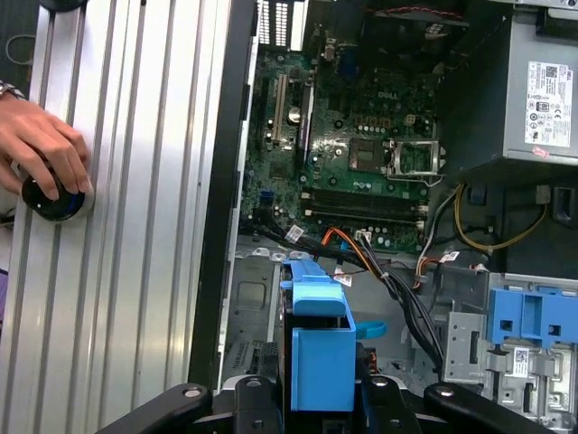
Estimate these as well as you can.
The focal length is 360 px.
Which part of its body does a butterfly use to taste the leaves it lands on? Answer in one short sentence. A butterfly tastes leaves with its feet.
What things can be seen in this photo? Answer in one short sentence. An open computer case with a green circuit board, a metal power supply, cables and blue plastic parts is in view, beside a ridged silver surface with a hand holding a round black object.
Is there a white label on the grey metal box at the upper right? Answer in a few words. Yes, there is.
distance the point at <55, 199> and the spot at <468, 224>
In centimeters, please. 51.5
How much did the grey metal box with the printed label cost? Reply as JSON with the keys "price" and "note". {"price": null, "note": "The photo does not show what it cost, so I can't tell."}
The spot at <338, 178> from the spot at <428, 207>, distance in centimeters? 12.6
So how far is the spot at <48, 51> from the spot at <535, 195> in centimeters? 64.9
